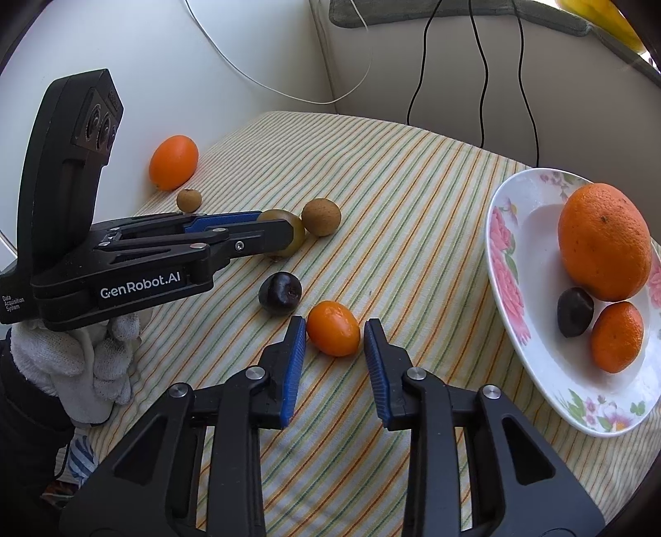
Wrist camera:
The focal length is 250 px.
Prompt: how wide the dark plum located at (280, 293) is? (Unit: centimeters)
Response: Approx. 2.3 cm

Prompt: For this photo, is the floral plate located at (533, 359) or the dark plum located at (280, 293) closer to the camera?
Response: The floral plate

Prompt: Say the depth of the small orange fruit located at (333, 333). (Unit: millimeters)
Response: Approx. 111 mm

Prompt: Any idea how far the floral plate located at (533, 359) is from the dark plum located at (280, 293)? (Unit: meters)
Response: Approx. 0.124 m

